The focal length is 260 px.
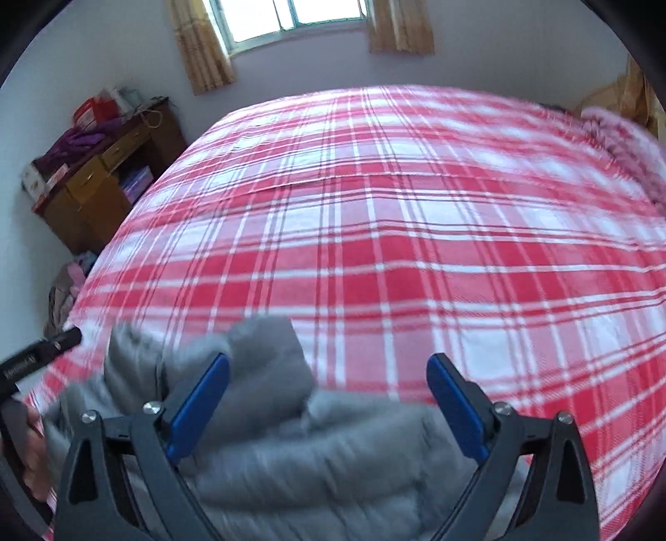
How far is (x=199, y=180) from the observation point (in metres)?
0.44

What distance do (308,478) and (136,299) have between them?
0.30m

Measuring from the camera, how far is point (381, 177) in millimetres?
318

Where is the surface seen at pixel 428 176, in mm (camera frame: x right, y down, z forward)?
(140, -147, 305)

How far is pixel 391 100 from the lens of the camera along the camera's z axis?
1.836ft

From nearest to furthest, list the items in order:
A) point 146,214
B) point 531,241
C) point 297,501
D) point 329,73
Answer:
point 297,501, point 531,241, point 146,214, point 329,73

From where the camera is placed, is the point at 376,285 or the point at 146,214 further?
the point at 146,214

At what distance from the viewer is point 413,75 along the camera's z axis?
1150mm

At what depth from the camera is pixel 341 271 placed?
236mm

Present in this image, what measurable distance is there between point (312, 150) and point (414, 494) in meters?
0.48

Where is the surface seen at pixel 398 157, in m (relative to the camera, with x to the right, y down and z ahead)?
(0.112, -0.196, 0.346)

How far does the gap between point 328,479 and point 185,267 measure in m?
0.28

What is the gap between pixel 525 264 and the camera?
0.20 metres

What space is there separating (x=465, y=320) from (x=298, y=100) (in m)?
0.88

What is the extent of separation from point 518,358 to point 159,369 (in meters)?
0.28

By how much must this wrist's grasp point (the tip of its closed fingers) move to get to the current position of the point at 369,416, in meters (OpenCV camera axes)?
(0.026, 0.044, 0.010)

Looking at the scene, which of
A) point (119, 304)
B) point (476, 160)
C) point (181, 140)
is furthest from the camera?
point (181, 140)

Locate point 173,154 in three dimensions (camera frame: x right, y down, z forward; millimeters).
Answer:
(-1160, -997, 1511)

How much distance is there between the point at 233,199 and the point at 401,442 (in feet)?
1.20

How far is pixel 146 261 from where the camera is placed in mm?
310

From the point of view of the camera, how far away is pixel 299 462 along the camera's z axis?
12.0 centimetres

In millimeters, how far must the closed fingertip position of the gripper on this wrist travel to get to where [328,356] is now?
65

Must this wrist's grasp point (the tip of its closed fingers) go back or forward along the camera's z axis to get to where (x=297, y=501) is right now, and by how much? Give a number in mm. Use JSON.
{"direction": "back", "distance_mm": 21}

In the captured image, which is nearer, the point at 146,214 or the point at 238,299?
the point at 238,299

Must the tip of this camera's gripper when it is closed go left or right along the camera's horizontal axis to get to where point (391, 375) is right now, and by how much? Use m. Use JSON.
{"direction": "right", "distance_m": 0.047}

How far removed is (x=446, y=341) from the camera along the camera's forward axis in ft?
0.58

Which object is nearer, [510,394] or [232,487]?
[232,487]
